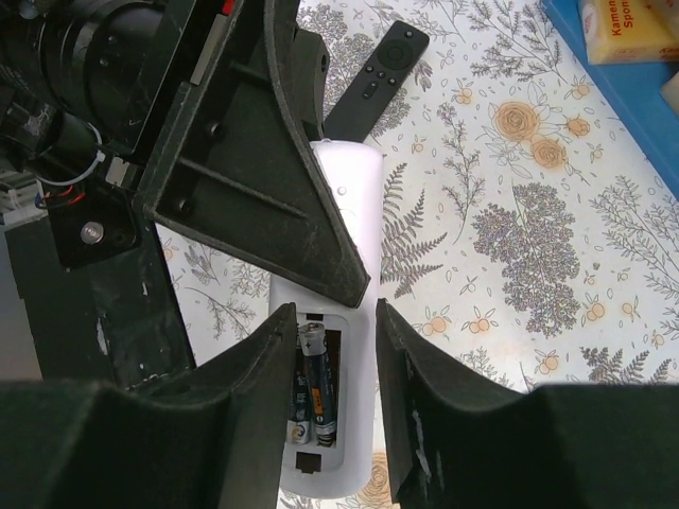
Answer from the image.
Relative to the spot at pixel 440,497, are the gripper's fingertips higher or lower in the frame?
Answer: higher
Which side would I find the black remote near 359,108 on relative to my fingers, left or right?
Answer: right
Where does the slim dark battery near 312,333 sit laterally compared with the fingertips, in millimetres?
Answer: 9 to the left
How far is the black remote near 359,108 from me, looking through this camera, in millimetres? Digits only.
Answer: 369
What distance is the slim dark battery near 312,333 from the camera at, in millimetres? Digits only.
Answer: 156
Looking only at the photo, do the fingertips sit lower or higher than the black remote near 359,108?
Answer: lower
